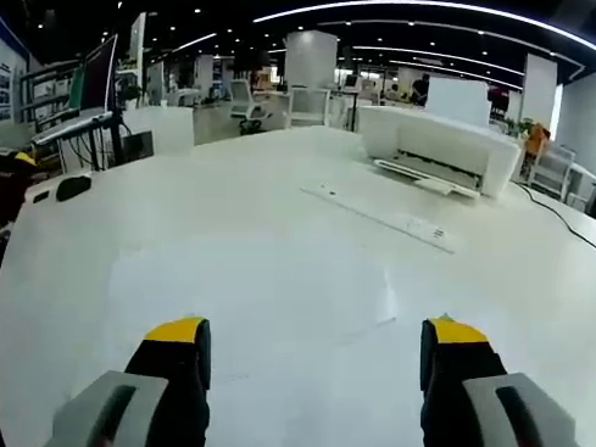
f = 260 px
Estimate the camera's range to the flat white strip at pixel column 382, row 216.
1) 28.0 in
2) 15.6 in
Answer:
2
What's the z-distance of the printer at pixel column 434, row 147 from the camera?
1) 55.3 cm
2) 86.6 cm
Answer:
1
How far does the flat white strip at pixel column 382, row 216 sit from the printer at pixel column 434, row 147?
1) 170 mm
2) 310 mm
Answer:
2
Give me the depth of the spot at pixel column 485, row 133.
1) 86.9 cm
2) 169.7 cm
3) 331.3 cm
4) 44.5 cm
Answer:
4
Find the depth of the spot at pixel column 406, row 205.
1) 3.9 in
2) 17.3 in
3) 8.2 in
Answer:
2
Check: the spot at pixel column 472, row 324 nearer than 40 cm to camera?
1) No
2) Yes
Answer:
2
